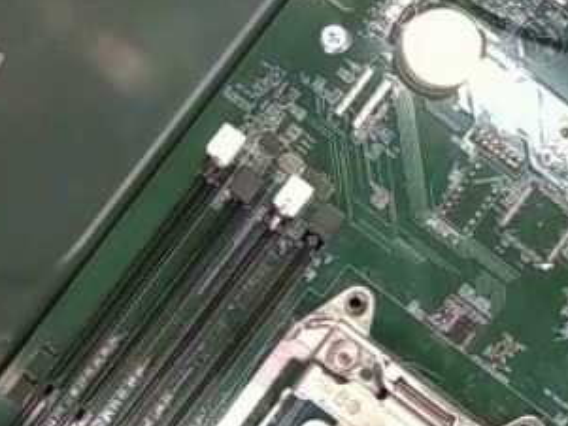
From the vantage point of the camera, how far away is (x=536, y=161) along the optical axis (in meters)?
0.194

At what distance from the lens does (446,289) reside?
0.194 metres

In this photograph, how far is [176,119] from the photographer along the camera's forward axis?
19.2cm

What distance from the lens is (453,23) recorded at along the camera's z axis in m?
0.190

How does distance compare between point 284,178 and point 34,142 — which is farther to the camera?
point 284,178

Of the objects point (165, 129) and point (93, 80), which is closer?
point (93, 80)

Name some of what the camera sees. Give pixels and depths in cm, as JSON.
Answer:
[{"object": "cover", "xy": [412, 413], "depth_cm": 18.8}]

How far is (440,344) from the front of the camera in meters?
0.193

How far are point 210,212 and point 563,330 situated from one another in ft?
0.319

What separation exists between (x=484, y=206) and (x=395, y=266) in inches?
1.11

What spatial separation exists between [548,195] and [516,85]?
0.030 meters

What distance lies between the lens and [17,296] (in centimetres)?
17.7

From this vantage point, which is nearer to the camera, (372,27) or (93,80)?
(93,80)

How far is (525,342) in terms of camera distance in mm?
192

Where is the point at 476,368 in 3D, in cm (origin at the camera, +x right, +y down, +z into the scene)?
(5.0, 4.1, 19.3)

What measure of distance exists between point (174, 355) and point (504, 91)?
0.110 metres

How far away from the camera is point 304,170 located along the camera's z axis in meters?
0.196

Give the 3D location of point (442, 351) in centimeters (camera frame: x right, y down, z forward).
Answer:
(4.1, 3.6, 19.3)
